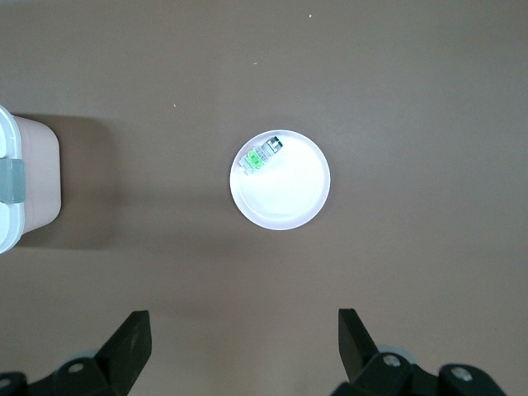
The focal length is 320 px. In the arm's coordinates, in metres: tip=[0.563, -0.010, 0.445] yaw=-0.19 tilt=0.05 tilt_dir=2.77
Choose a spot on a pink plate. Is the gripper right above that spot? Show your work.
Pink plate: pixel (289, 201)
Going straight down, the gripper lands at: (268, 205)
Offset right in the picture ≈ 0.041 m
Offset up in the picture ≈ 0.007 m
Picture right, in the arm's axes = (cos(yaw), sin(yaw)) = (cos(-0.19), sin(-0.19)) = (0.982, -0.189)
Picture up, in the arm's axes = (-sin(yaw), cos(yaw)) = (0.189, 0.982)
Move = offset right × picture right + offset up × picture up = 0.041 × (0.982, -0.189) + 0.007 × (0.189, 0.982) = (0.042, -0.001) m
New position = tip + move = (0.563, -0.010) + (0.042, -0.001) = (0.605, -0.011) m
Distance to move = √(0.042² + (-0.001)²) = 0.042 m
Lined up (within 0.02 m)? 0.042 ≥ 0.02, so no
